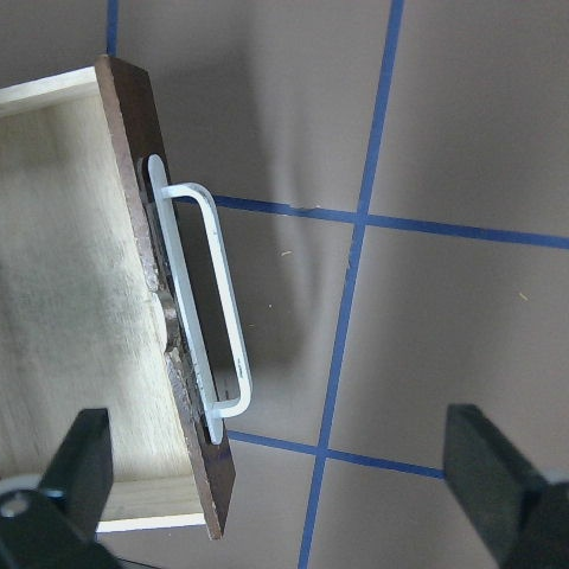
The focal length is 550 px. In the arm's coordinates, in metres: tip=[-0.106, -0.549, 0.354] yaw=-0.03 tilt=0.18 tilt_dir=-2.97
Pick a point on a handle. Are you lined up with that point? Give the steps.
Handle: at (218, 409)
Where the gripper would land: (327, 234)
Error right in the picture: about -0.063 m
Error up in the picture: about -0.096 m
Picture right, in the arm's axes = (cos(yaw), sin(yaw)) = (cos(-0.03), sin(-0.03)) = (1.000, -0.030)
Picture up, in the arm's axes = (-sin(yaw), cos(yaw)) = (0.030, 1.000)
Move = error right * picture right + error up * picture up = -0.063 * (1.000, -0.030) + (-0.096) * (0.030, 1.000) = (-0.066, -0.094) m
Target = tip + move = (-0.106, -0.549) + (-0.066, -0.094) = (-0.172, -0.643) m
Distance to move = sqrt((-0.066)^2 + (-0.094)^2) = 0.115 m
Lined up (within 0.02 m)? 0.115 >= 0.02, so no
